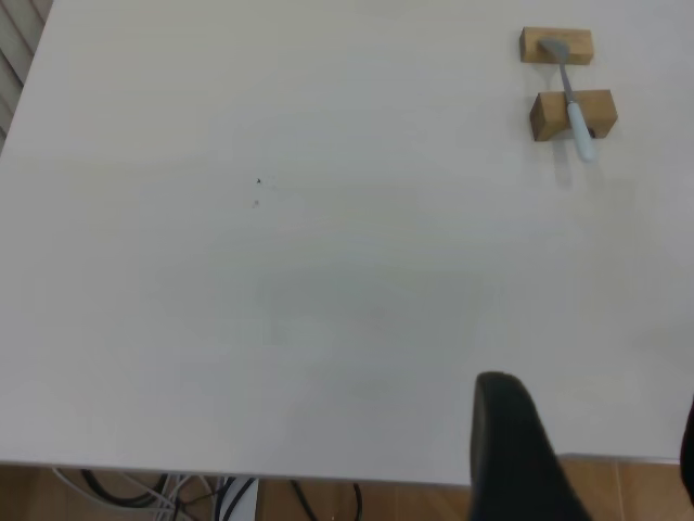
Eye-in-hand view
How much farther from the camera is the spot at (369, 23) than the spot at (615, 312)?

12.8cm

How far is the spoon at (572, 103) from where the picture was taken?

53.6cm

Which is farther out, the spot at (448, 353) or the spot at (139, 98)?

The spot at (139, 98)

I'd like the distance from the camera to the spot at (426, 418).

47.3cm

